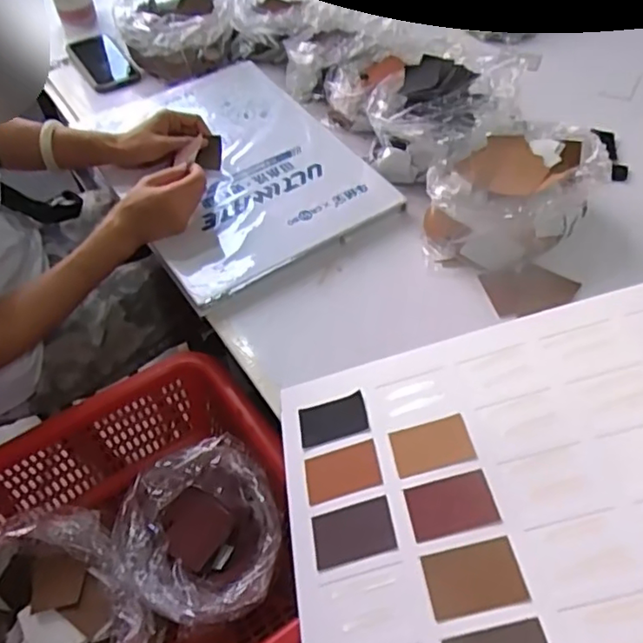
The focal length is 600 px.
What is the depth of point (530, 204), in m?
0.688
